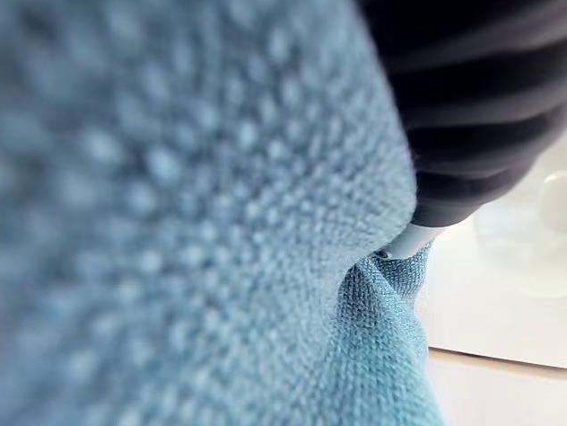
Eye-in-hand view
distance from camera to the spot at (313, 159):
0.05 metres
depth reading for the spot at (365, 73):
0.05 metres
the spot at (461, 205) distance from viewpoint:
0.08 metres
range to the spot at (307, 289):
0.06 metres
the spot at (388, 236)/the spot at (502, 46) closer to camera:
The spot at (502, 46)
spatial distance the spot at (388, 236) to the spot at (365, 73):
0.05 metres
